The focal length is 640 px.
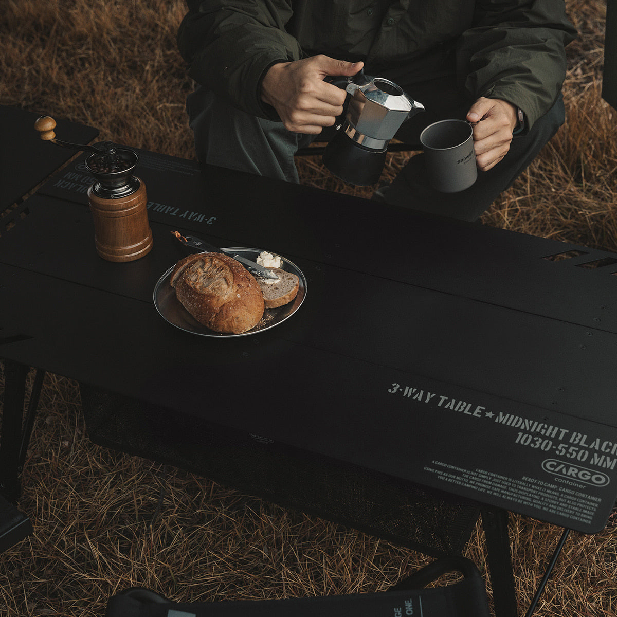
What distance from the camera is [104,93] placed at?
3242mm

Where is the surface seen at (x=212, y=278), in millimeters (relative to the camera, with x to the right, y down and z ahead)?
(-207, -63, 1364)

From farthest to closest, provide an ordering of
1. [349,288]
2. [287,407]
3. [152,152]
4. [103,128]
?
[103,128]
[152,152]
[349,288]
[287,407]

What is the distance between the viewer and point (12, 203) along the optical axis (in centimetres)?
173

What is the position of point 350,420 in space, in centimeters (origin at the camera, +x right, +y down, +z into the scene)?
(8, 22, 125)

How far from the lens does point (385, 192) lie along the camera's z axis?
8.26 ft

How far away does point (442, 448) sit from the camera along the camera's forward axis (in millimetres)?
1208

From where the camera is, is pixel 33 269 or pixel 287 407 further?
pixel 33 269

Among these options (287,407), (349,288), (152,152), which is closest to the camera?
(287,407)

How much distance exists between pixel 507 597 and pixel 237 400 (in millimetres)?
670

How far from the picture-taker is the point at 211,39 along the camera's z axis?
1.80m

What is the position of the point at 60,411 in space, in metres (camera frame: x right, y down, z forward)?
(-0.78, 0.32, 1.99)

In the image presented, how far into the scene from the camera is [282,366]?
4.38 ft

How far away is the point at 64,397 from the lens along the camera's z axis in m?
2.01

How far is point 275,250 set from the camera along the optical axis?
1615 mm

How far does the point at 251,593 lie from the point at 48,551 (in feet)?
1.80

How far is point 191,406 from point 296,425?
21 cm

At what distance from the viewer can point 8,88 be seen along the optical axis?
134 inches

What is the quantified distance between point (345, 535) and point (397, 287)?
0.69m

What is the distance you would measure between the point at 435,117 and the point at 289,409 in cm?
136

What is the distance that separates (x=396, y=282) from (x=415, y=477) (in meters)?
0.53

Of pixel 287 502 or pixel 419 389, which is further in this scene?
pixel 287 502
